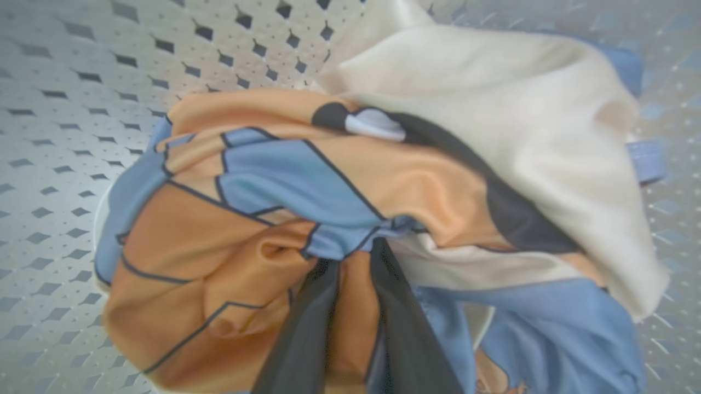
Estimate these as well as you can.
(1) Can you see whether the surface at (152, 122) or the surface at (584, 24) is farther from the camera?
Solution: surface at (584, 24)
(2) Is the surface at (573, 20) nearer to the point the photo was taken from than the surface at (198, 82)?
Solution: No
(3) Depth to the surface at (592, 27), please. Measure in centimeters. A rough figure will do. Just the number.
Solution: 15
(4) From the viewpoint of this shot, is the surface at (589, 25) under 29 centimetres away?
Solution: Yes
